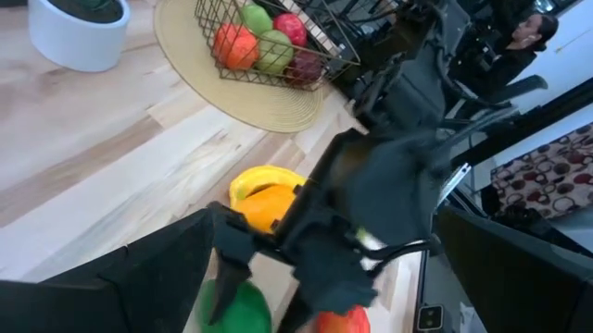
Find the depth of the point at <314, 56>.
60.3 centimetres
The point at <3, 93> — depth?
31.1 centimetres
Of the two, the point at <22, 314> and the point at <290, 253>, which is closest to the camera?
the point at <22, 314>
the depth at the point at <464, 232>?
9.1 centimetres
